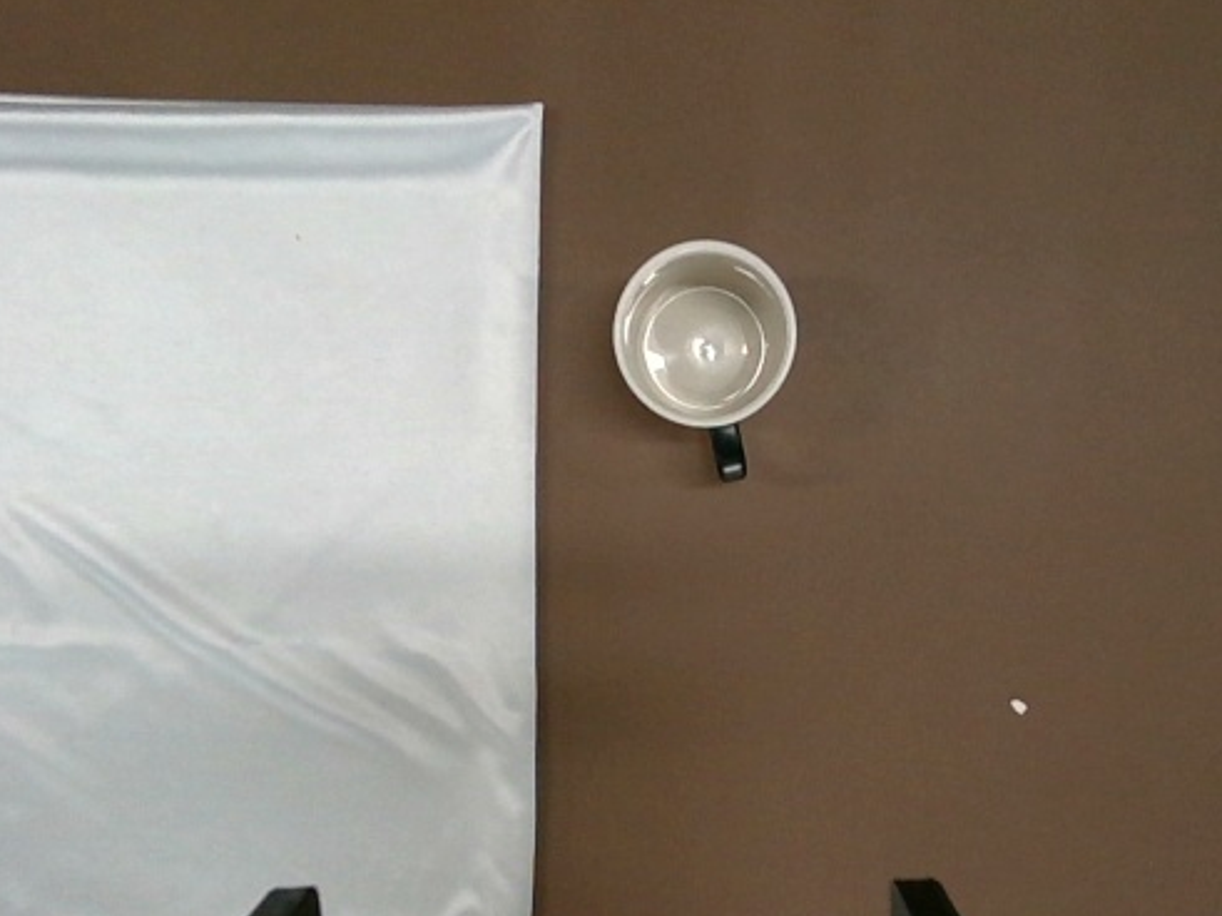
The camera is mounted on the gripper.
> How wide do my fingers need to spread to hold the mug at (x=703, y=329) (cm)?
10.6 cm
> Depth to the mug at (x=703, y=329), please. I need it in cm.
58.0 cm
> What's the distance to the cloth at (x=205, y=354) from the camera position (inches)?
23.6 in
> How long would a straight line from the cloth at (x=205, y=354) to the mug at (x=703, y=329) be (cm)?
31.1 cm
